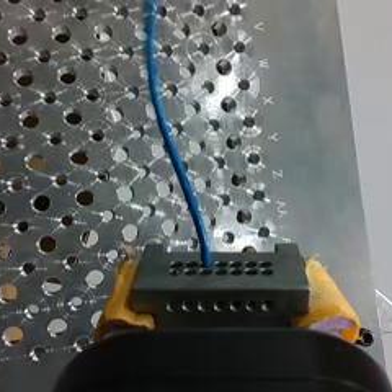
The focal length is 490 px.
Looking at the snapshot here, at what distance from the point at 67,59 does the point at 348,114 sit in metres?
0.154

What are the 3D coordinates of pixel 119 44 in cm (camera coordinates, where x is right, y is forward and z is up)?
(-3.8, 25.1, 7.6)

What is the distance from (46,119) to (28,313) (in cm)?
9.2

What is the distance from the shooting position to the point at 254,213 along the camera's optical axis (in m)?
0.262

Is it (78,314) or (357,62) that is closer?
(78,314)

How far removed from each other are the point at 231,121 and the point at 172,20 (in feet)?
0.196

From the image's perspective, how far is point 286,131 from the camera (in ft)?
0.883

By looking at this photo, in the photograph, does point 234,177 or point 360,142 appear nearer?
point 234,177

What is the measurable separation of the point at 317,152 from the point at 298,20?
7.4cm

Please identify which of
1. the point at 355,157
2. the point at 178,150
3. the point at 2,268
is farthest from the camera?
the point at 355,157

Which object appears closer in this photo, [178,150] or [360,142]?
[178,150]

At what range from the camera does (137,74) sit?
0.252 m

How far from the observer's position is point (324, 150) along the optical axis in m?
0.273

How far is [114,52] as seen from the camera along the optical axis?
25.0 centimetres

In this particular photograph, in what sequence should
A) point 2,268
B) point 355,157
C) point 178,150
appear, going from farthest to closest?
point 355,157 > point 178,150 > point 2,268

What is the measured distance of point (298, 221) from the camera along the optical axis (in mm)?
268

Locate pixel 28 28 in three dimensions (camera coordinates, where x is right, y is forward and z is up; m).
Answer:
(-0.080, 0.242, 0.080)

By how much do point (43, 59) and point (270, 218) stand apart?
0.140 meters

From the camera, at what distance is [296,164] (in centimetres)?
26.9

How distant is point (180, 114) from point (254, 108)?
0.041 metres

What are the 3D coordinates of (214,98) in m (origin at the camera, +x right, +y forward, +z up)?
(0.010, 0.261, 0.051)

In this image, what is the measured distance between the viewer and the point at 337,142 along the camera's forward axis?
27.5 cm

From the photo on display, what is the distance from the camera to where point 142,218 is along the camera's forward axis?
0.814ft
